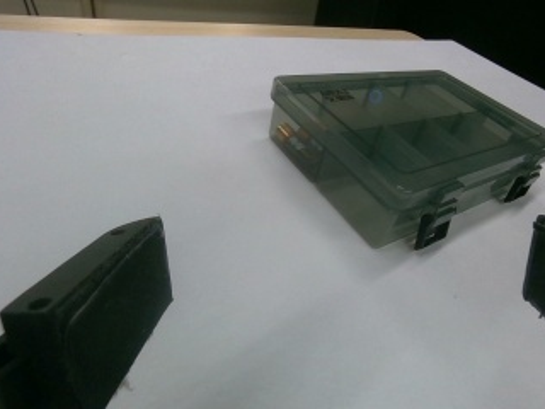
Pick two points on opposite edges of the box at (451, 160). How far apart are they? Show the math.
Real size ~ 19.6 cm
Endpoints: (292, 160), (544, 160)
Size in the image = 544 - 292 = 252 px
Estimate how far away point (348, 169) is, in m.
0.213
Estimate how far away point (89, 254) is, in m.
0.069
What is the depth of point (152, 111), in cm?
27.1
